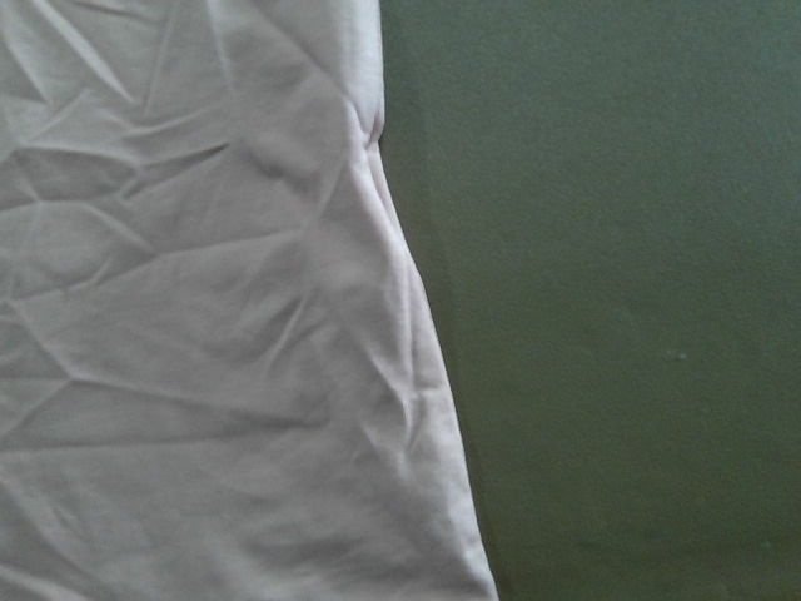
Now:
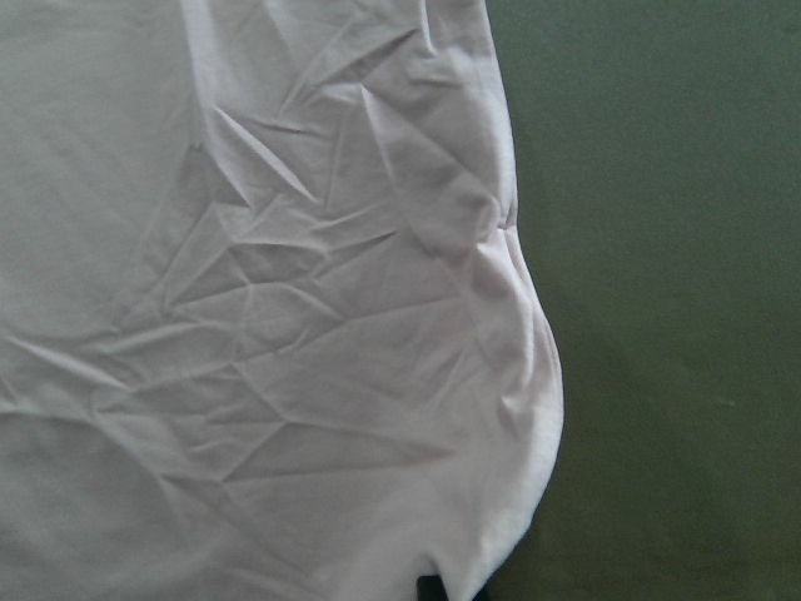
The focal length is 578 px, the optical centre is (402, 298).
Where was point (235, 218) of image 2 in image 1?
[26, 116]
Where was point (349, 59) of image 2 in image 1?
out of view
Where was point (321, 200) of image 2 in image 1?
[138, 100]
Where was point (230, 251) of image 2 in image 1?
[15, 156]
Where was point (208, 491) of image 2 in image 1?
out of view
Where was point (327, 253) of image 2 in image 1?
[140, 167]
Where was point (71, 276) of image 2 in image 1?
out of view
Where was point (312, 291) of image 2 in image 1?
[118, 214]
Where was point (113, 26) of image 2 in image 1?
out of view
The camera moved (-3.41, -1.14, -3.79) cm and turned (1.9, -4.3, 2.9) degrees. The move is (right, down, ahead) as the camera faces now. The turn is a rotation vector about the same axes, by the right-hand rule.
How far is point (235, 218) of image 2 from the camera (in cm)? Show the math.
In image 1: (26, 116)
Lens distortion: small
Corrected for the turn = (26, 116) rotated by (-1.9, 4.3, -2.9) degrees = (80, 161)
Parallax in x = 80 - 235 = -155 px
Pixels from centre = 80 - 402 = -322 px
Depth = (focal length * move right - pixels from centre * move ahead) / parallax = (578 * (-3.41) - (-322) * (-3.79)) / (-155) = (-1970.98 - 1220.38) / (-155) = -3191.36 / (-155) = 20.6 cm
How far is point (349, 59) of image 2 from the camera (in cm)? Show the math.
In image 1: out of view, so can't triangulate
Estimated depth ~ 20.8 cm
